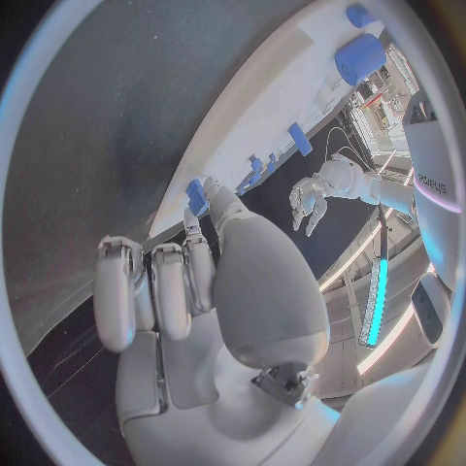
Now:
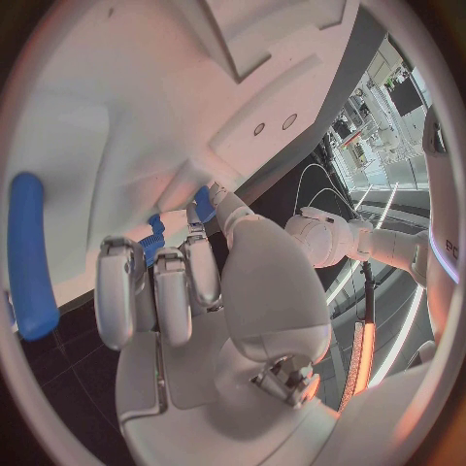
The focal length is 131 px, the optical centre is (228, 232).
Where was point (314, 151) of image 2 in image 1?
[337, 116]
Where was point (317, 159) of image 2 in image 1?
[340, 122]
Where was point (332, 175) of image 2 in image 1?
[352, 137]
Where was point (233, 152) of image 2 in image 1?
[305, 126]
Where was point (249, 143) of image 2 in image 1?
[311, 121]
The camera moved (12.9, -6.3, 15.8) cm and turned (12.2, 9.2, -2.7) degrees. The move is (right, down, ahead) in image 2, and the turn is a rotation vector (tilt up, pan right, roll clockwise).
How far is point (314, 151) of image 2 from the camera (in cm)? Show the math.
Same point in image 1: (337, 116)
Lens distortion: too large to triangulate
Estimated depth ≈ 56.2 cm
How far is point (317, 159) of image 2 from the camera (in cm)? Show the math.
Same point in image 1: (340, 122)
Lens distortion: too large to triangulate
Estimated depth ≈ 55.7 cm
